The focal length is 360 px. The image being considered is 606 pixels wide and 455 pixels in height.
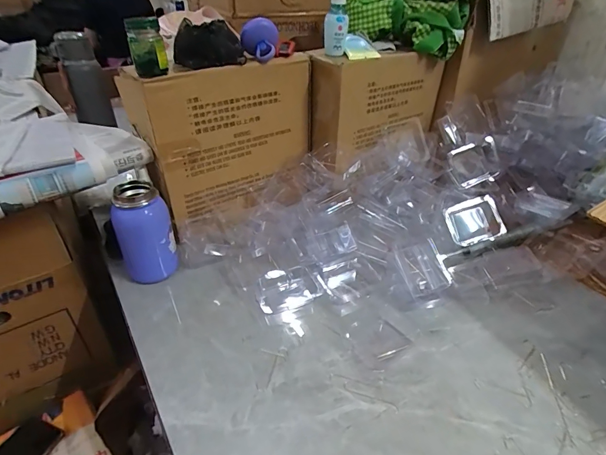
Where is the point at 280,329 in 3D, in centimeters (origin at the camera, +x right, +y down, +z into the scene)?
(-3.0, 13.5, 48.0)

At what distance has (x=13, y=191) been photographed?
17.53 inches

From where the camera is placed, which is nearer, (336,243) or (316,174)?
(336,243)

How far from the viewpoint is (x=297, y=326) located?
483 millimetres

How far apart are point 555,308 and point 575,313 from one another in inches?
0.99

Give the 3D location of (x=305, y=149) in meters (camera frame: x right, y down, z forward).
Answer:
(0.004, -0.149, 0.690)

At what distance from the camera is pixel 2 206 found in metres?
0.435

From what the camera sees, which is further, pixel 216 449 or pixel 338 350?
pixel 338 350

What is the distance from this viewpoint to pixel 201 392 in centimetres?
40.6

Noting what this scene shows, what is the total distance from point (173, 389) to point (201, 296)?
15.2 centimetres

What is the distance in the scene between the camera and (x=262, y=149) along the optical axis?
2.112 ft

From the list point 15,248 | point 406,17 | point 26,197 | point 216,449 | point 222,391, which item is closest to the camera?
point 216,449

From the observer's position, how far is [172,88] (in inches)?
19.74

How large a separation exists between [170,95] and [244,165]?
0.174 metres

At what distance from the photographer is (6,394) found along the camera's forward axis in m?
0.652

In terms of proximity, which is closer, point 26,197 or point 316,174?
point 26,197

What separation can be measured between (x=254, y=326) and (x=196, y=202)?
0.242m

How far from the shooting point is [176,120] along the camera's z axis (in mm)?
525

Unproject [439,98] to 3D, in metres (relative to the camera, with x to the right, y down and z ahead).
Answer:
(0.291, -0.276, 0.774)

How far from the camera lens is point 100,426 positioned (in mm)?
633

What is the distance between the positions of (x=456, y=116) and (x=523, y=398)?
22.27 inches

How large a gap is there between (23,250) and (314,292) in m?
0.432

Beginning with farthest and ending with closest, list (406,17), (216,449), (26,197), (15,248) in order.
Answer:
(406,17) > (15,248) > (26,197) > (216,449)
